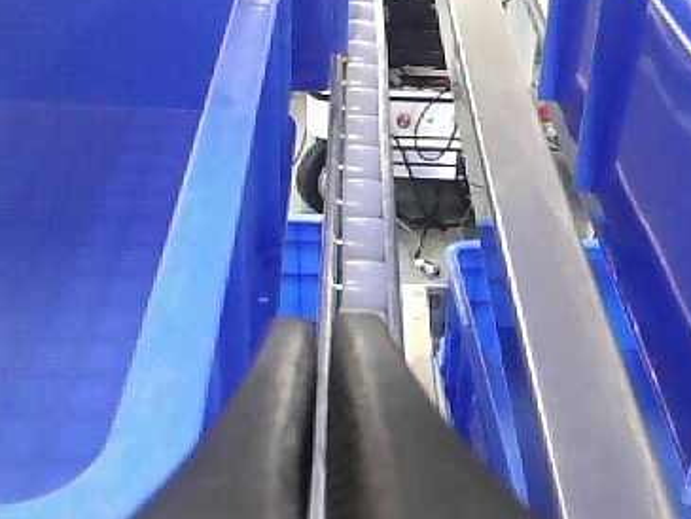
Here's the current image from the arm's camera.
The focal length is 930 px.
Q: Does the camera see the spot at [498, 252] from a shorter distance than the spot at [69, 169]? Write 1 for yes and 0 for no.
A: 1
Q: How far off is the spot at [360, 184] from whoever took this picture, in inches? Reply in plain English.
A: From the lens, the spot at [360, 184] is about 21.0 in away.
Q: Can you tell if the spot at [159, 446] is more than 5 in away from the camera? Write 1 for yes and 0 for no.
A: 1
